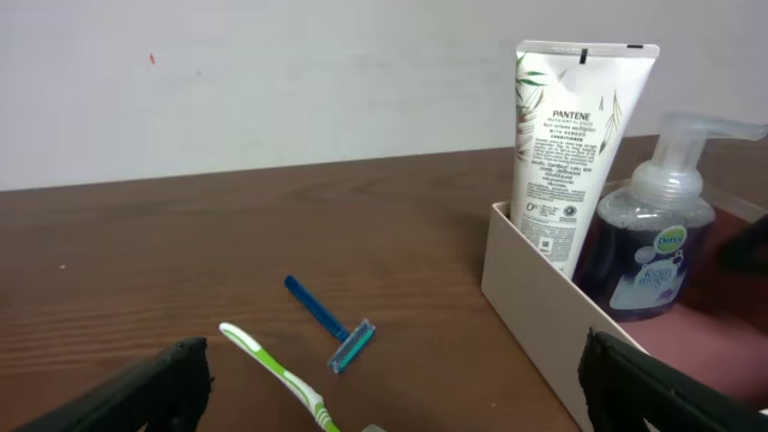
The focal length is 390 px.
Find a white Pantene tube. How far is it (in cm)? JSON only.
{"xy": [580, 82], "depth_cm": 23.0}
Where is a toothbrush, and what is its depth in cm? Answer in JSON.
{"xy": [235, 335], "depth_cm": 30.7}
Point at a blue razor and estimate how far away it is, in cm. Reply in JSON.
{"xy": [355, 341], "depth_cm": 30.3}
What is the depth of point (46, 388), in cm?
28.1
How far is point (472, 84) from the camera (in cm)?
58.3
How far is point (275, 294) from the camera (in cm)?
36.1
